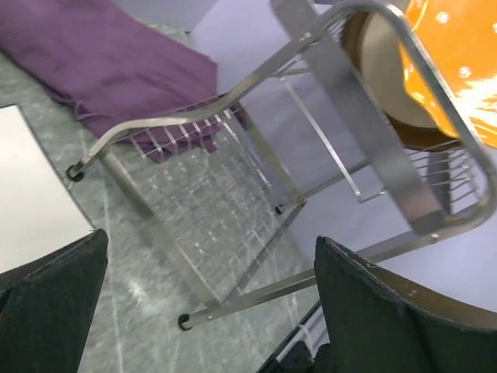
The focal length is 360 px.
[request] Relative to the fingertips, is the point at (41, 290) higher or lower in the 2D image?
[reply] lower
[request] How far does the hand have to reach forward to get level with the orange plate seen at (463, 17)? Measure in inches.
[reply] 9.9 inches
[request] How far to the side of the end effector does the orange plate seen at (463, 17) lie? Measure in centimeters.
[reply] 21.7 centimeters to the right
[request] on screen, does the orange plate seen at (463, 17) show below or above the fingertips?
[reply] above
